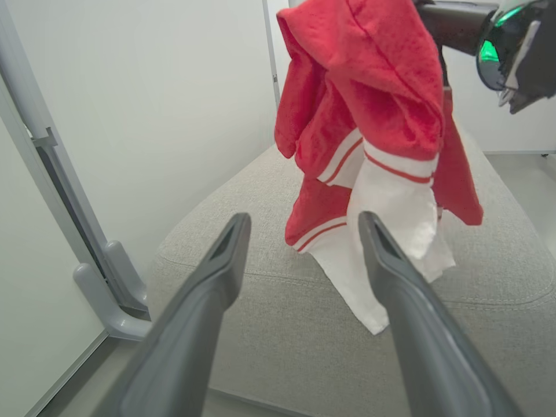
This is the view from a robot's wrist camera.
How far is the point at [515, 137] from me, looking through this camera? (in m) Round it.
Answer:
1.13 m
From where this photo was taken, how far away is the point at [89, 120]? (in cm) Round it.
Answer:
60 cm
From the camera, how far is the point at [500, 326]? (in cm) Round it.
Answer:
24 cm
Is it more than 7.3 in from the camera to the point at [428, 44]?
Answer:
nope
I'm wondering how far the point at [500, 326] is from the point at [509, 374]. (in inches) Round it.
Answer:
2 in
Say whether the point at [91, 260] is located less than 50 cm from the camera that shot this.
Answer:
nope
